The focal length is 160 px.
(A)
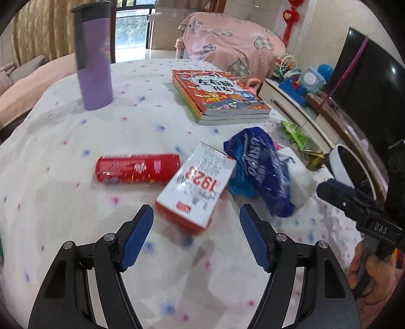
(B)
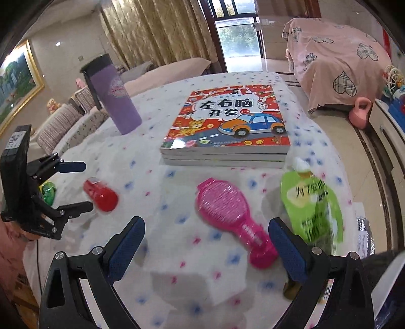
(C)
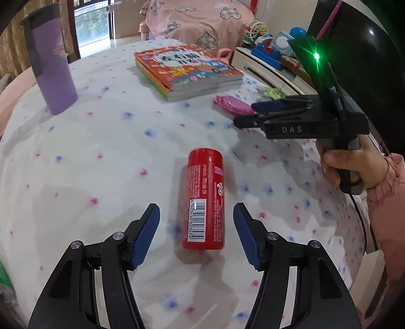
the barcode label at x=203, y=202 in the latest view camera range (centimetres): 11.9
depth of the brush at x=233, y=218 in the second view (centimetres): 13.6
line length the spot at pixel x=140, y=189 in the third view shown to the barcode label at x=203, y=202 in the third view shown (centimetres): 6.4
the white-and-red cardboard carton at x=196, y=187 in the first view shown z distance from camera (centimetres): 14.1
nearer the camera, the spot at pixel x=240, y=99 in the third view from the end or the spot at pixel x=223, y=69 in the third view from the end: spot at pixel x=240, y=99 in the third view from the end
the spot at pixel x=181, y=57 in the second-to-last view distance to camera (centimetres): 169.4
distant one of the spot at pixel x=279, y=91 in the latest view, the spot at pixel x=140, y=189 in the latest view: spot at pixel x=279, y=91 in the latest view
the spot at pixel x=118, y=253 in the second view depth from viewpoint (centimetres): 6.7
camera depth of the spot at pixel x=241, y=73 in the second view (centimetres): 38.2
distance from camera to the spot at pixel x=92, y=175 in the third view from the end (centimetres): 15.4
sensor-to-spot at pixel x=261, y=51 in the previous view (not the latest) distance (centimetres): 235.8
